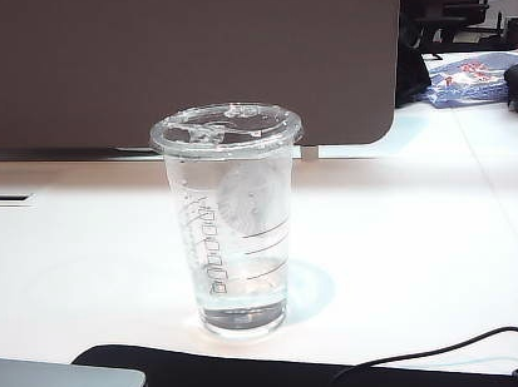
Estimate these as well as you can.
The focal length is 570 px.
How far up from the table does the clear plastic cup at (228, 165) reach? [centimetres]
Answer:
15.2 centimeters
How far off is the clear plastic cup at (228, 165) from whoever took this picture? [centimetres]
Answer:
33.3 centimeters
